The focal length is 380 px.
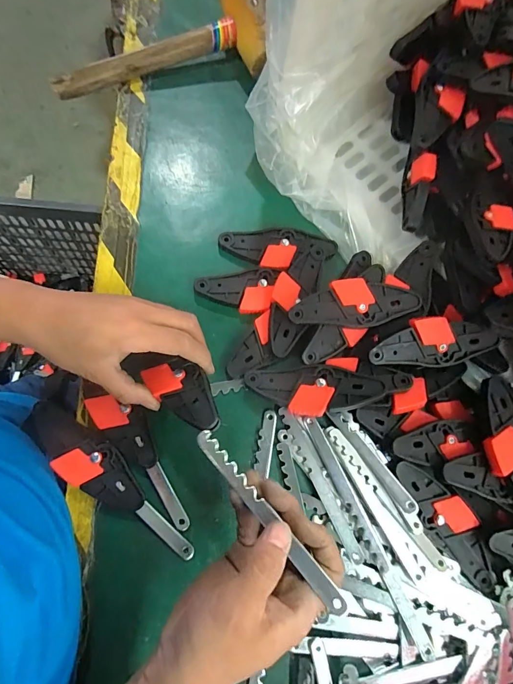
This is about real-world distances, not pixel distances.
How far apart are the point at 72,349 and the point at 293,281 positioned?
0.712 feet

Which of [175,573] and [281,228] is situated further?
[281,228]

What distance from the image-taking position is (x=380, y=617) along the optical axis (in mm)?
330

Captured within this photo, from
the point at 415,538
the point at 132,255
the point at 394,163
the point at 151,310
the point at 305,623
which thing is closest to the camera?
the point at 305,623

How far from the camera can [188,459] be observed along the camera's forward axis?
346 mm

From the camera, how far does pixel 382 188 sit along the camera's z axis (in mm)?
435

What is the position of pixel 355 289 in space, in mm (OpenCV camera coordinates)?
(93, -50, 362)

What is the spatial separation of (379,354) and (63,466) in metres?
0.301

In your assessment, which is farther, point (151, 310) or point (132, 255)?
point (132, 255)

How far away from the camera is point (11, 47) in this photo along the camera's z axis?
4.688ft

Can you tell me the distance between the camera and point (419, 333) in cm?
35.9

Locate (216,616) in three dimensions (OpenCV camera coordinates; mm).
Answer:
(-25, 166, 224)

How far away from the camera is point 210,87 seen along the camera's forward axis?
18.35 inches

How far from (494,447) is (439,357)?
0.091 metres

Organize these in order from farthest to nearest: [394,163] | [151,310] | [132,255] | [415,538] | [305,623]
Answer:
[394,163] → [132,255] → [415,538] → [151,310] → [305,623]

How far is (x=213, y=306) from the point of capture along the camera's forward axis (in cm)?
38.8

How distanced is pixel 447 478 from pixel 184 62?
543mm

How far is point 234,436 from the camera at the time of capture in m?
0.361

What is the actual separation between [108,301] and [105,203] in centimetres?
17.4

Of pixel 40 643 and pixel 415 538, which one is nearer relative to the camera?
pixel 40 643

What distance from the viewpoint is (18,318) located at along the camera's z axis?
0.271 metres

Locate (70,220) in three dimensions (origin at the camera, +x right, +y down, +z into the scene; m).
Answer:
(-0.397, -0.257, 0.785)

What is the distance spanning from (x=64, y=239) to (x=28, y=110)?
2.656ft
